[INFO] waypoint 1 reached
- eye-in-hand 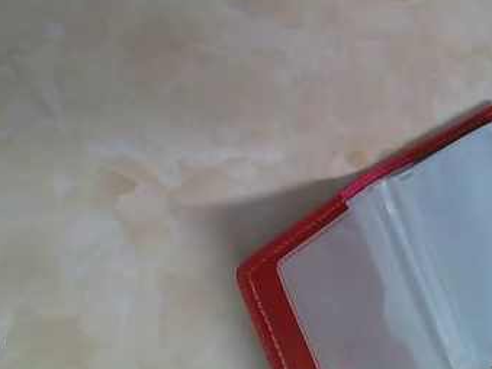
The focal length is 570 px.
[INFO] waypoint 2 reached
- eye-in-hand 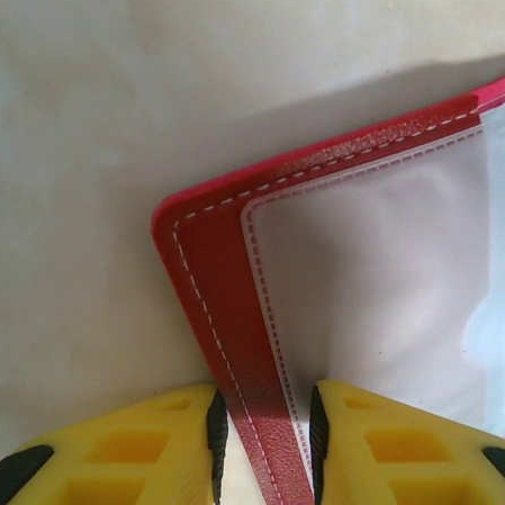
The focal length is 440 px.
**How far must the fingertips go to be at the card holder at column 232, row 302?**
about 29 mm

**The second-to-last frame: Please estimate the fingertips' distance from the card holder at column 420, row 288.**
about 155 mm

